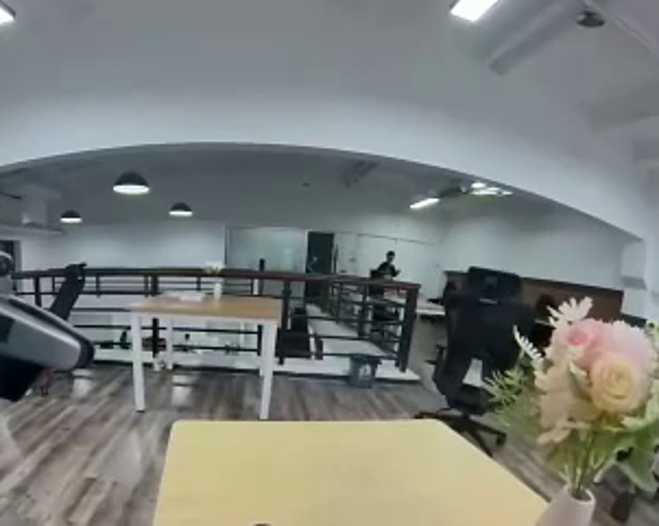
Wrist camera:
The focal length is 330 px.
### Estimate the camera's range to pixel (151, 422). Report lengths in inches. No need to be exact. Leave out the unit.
69

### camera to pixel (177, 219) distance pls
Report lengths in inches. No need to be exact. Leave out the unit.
192

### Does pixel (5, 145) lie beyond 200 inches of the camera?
no

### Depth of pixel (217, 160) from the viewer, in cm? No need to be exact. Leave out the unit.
495

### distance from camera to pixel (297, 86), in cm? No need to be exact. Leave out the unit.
313

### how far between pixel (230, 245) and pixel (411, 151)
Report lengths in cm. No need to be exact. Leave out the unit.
285

